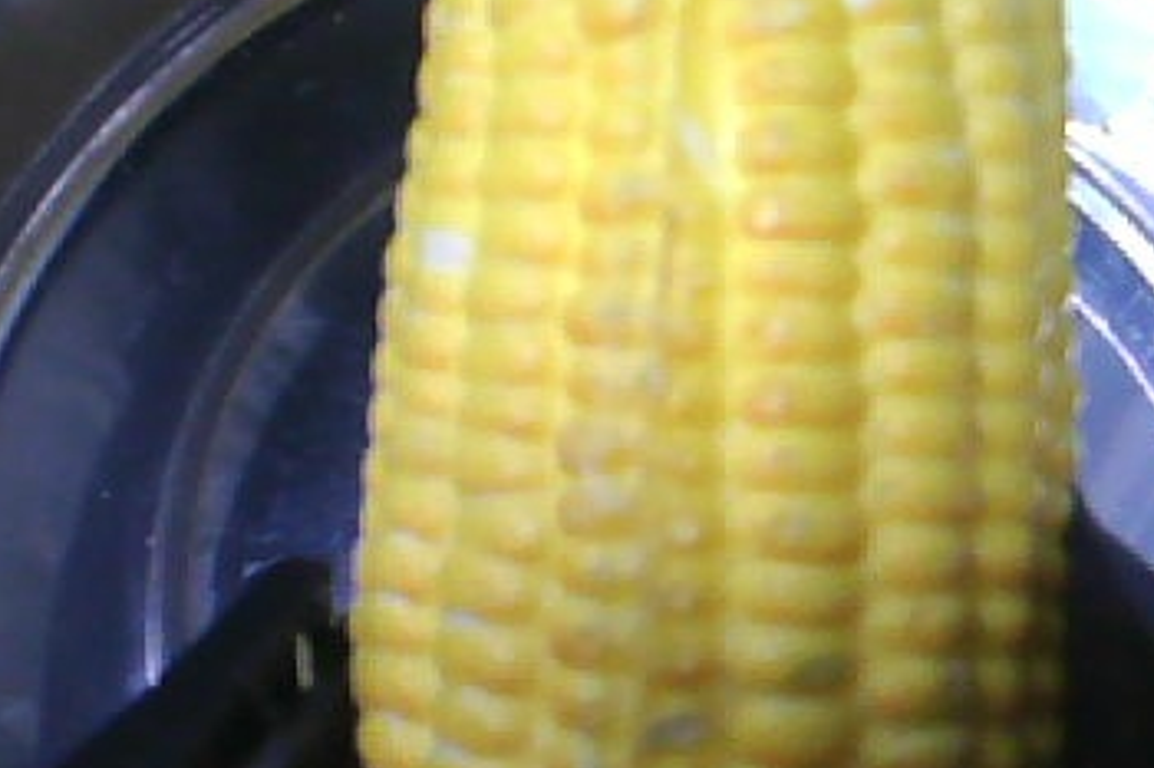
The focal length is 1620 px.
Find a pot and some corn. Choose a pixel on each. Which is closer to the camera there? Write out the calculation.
Pot: pixel (18, 133), depth ≈ 18.6 cm
Corn: pixel (723, 232), depth ≈ 9.1 cm
Comparison: 9.1 < 18.6
Closer: corn
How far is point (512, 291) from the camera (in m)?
0.094
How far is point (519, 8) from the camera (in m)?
0.098
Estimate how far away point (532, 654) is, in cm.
8.7
